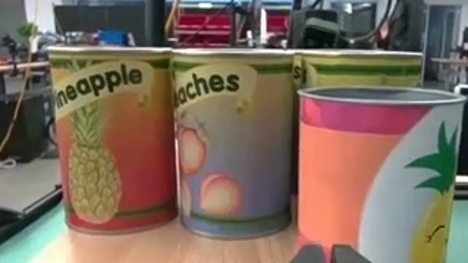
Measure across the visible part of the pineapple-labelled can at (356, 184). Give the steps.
Real span ≈ 5.8 cm
Endpoints: (299, 179), (452, 195)
Apparent span = √((452 - 299)² + (195 - 179)²) = 154 px
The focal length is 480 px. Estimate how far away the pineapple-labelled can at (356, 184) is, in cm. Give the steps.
Depth = focal length · real span / apparent span = 480 · 5.8 / 154 = 18.1 cm
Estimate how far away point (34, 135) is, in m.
4.490
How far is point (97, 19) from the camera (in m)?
4.876
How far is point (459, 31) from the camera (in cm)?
485.4
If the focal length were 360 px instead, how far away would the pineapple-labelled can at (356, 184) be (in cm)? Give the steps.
Depth = focal length · real span / apparent span = 360 · 5.8 / 154 = 13.6 cm
